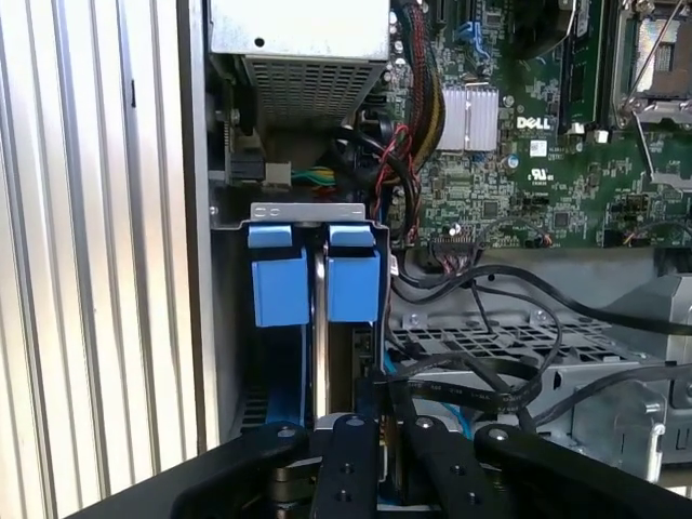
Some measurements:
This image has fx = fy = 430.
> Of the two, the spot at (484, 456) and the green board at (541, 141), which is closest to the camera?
the spot at (484, 456)
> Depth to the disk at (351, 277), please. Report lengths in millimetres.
170mm
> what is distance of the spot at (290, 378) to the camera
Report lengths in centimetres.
28.4cm
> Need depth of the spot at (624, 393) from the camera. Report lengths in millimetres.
215mm
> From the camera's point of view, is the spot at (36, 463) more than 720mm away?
no
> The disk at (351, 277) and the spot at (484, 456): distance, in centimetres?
8.7cm
